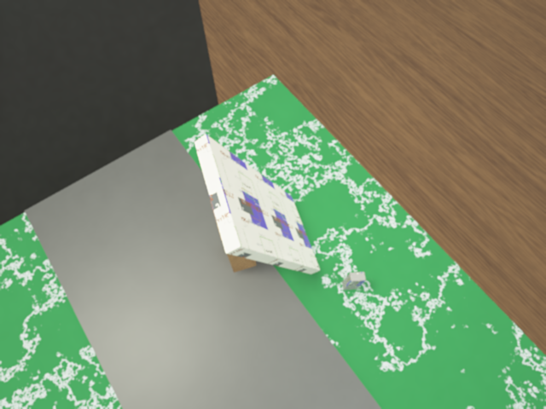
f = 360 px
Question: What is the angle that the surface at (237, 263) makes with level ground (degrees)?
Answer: 90 degrees

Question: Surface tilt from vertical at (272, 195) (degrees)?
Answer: 26 degrees

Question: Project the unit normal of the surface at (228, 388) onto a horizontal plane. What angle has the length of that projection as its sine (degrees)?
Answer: 0 degrees

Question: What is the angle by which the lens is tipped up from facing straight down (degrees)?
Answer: 25 degrees

